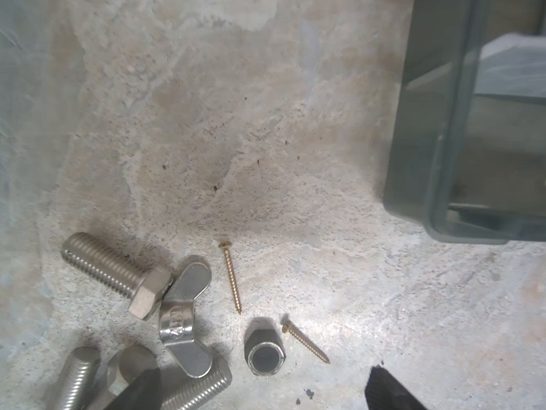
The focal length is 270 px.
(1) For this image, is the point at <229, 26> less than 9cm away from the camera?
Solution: nope
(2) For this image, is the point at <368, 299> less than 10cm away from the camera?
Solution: nope
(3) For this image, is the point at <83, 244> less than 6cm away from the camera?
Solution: nope
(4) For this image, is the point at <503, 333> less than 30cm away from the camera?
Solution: yep
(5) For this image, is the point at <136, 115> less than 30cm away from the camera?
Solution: yep
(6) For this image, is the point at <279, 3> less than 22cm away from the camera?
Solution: yep
